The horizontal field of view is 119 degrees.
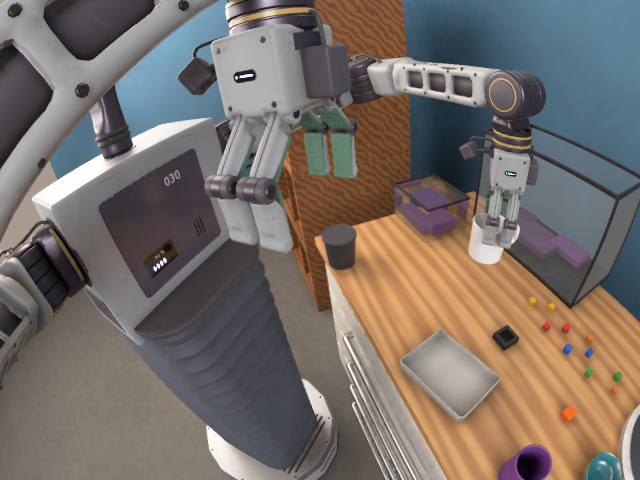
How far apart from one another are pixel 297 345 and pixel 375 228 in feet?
3.318

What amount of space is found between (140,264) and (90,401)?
6.325 ft

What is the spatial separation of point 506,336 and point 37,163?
863 mm

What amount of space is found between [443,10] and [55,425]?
386.9 centimetres

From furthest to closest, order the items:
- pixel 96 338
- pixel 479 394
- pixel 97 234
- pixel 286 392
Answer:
1. pixel 96 338
2. pixel 286 392
3. pixel 479 394
4. pixel 97 234

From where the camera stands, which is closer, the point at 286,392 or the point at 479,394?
the point at 479,394

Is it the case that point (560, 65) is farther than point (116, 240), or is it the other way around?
point (560, 65)

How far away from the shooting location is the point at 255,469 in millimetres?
976

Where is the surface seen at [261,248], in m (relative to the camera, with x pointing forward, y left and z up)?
(2.661, 0.512, -0.074)

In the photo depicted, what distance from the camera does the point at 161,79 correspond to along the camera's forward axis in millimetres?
1765

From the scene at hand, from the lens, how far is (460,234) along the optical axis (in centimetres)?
102.7

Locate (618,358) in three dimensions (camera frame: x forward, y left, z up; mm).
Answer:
(496, -792, -314)

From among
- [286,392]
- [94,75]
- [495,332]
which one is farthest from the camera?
[286,392]

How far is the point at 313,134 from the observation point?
0.948 ft

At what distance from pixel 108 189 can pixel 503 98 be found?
57.5 cm

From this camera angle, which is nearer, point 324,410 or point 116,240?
point 116,240

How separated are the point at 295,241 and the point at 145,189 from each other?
205.8 centimetres

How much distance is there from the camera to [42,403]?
1397 millimetres

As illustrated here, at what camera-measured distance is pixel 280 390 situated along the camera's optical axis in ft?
2.612

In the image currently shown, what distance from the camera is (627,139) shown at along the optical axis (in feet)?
2.572

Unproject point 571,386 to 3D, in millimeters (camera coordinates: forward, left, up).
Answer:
(496, -594, -346)

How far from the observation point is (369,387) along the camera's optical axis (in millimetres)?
734

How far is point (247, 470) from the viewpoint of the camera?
0.972 m
